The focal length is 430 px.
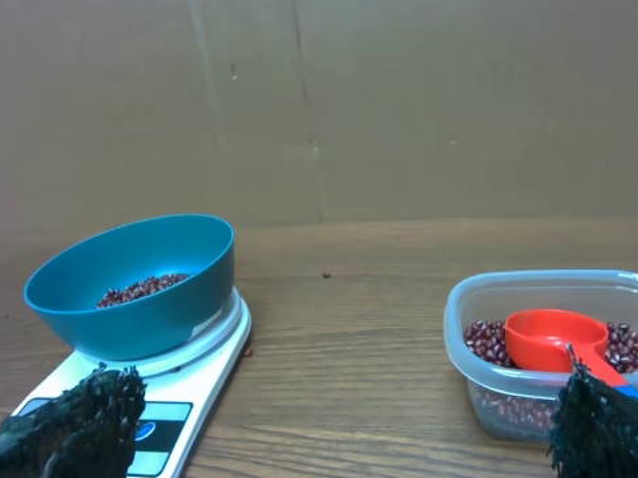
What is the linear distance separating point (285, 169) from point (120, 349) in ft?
1.199

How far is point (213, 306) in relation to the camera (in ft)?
1.190

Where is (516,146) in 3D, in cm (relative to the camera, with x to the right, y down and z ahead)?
(25.7, -12.0, 54.0)

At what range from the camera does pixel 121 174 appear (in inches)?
27.81

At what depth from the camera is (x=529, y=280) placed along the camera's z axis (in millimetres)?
317

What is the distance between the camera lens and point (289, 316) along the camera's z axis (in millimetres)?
446

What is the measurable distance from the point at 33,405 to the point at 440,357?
32.4cm

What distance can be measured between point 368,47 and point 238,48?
174mm

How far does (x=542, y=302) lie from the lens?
31.9 cm

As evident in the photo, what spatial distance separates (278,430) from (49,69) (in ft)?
2.069

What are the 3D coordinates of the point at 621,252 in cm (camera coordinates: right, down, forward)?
(34.1, 1.6, 45.7)

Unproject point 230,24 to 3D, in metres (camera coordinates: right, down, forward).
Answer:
(-0.113, -0.279, 0.567)

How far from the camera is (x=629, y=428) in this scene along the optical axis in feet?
0.229

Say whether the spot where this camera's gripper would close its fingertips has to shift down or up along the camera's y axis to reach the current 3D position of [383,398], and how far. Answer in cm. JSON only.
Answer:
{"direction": "down", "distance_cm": 8.8}

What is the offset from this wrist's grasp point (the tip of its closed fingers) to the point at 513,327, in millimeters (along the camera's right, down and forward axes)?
(133, 30, 206)

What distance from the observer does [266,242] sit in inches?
24.42

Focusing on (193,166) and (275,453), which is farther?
(193,166)

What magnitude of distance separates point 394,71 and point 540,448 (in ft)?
1.464

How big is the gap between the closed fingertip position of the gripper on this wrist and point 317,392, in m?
0.266

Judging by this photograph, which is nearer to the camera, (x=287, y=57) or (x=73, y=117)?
(x=287, y=57)

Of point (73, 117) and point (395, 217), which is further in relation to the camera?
point (73, 117)

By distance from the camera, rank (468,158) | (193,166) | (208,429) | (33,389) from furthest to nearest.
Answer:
(193,166)
(468,158)
(33,389)
(208,429)

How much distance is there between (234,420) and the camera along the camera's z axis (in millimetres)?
333

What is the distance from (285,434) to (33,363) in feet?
0.931

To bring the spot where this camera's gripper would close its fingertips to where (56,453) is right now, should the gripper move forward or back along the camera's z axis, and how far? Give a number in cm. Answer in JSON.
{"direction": "back", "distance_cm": 2.2}

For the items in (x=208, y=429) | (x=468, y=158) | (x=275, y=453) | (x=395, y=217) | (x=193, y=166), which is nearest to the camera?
(x=275, y=453)

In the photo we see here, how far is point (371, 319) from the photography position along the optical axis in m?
0.419
